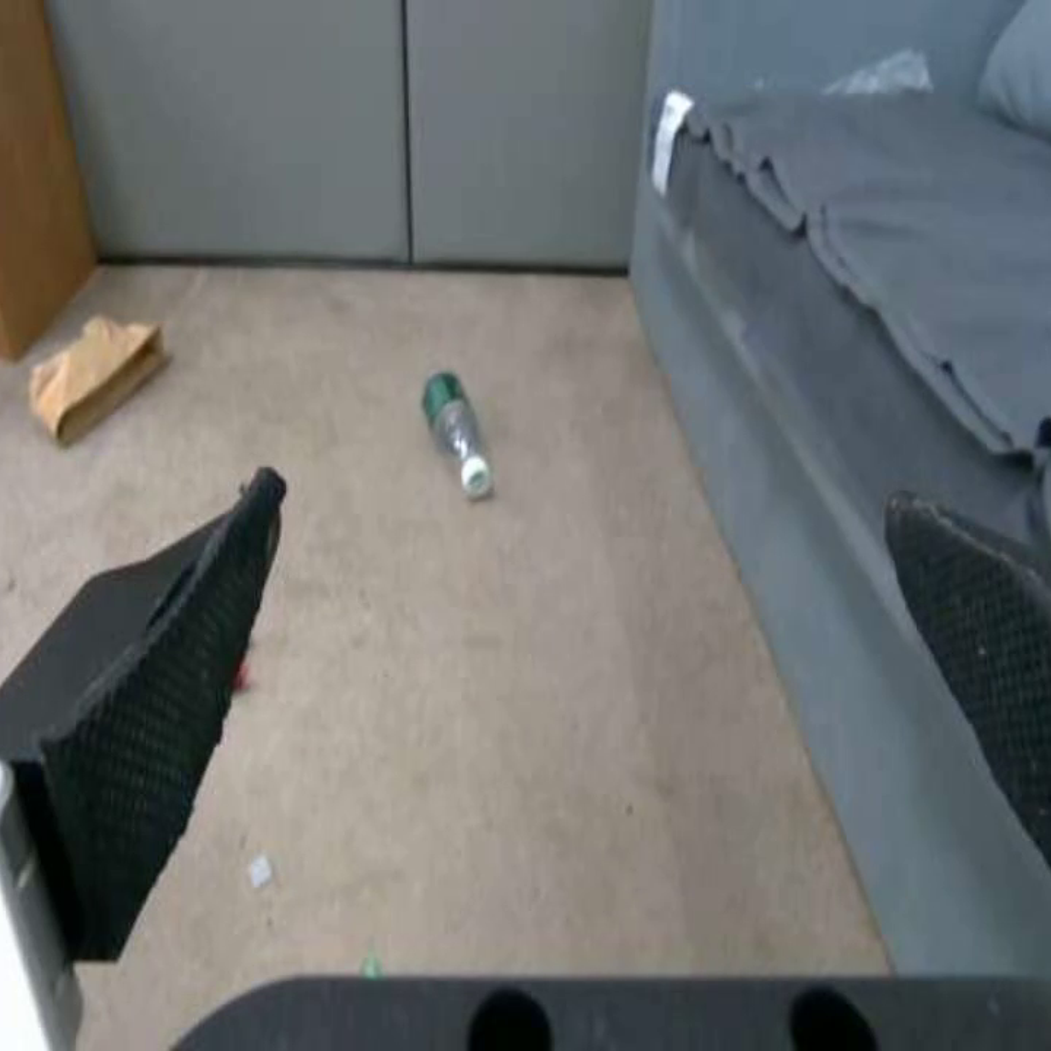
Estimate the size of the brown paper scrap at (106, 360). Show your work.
Actual size ≈ 16.9 cm
Edge pixels: (40, 418), (147, 325)
Size in the image = sqrt((147 - 40)^2 + (418 - 325)^2) = 142 px
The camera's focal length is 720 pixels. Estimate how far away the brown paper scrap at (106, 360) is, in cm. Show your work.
Depth = focal length * actual size / size in the image = 720 * 16.9 / 142 = 85.7 cm
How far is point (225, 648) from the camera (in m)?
0.101
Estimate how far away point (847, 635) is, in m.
0.501
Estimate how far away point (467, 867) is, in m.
0.513
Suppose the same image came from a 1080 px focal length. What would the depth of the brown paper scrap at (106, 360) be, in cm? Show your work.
Depth = focal length * actual size / size in the image = 1080 * 16.9 / 142 = 128.5 cm
